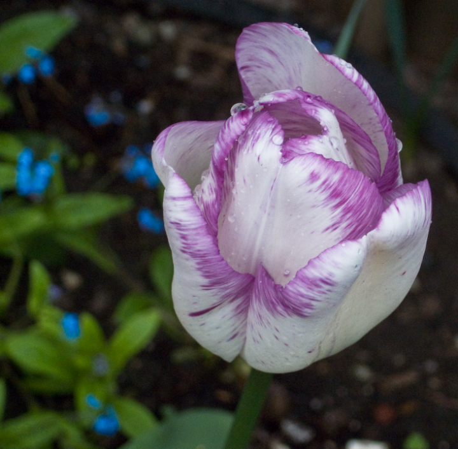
Query: Determine whether pixel column 319, row 289 or the small pebble near column 297, row 432 is closer to the camera.
Result: pixel column 319, row 289
Query: Roughly how much farther back than pixel column 266, row 282 is the green leaf near column 187, row 431?
Result: 3.5 in
Query: Is the gap between the camera and the tulip near column 289, row 208 smaller than 4 in? Answer yes or no.
Result: no
Query: Say how far the tulip near column 289, row 208 is from the tulip petal near column 204, row 276.
Result: 0.8 in
Query: Judge whether the tulip petal near column 204, row 276 lies more than 4 in away from the camera. Answer yes or no.
Result: yes
Query: If I drew a straight line from the green leaf near column 187, row 431 to the small pebble near column 297, row 432, how long would it be?
Result: 3.4 in
Query: Tell me the distance between pixel column 231, row 286 and pixel column 266, row 282.
Result: 0.3 in
